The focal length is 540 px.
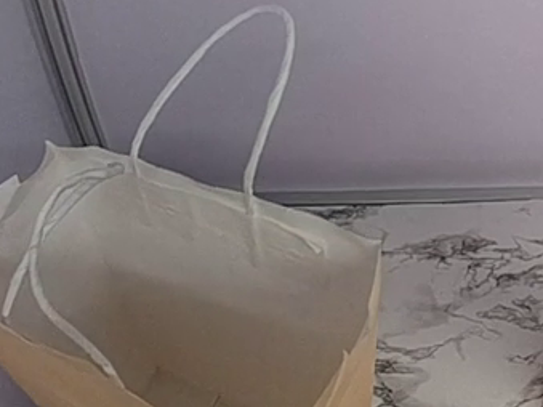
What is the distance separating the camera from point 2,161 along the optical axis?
484mm

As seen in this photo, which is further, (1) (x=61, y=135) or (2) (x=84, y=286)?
(1) (x=61, y=135)

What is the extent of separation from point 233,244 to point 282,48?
0.312 m

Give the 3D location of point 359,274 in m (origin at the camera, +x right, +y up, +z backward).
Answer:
(0.039, -0.032, -0.236)

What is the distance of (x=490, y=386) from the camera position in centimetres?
43.7

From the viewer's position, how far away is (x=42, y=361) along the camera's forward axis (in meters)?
0.234

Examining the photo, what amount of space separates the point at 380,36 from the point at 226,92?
0.177 metres

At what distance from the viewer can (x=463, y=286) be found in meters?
0.521

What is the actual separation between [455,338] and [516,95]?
0.275 metres

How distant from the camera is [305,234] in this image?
252 mm

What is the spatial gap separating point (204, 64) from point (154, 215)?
29.5 centimetres

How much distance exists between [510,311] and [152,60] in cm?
45.5

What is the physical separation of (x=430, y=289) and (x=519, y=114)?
226mm

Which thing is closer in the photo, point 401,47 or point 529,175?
point 401,47

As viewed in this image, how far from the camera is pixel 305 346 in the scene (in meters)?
0.324

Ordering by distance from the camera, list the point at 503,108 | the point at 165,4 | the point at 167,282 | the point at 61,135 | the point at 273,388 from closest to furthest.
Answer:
the point at 167,282 < the point at 273,388 < the point at 165,4 < the point at 503,108 < the point at 61,135

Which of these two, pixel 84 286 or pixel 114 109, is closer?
pixel 84 286

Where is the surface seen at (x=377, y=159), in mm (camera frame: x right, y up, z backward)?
(124, 52, -624)

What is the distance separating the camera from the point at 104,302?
0.395 m

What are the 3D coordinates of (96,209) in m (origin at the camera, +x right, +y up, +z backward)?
(-0.113, -0.004, -0.340)

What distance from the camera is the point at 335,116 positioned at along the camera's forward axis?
1.940 ft

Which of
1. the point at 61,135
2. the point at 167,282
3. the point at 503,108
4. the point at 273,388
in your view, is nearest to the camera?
the point at 167,282

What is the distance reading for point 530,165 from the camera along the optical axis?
1.991 ft
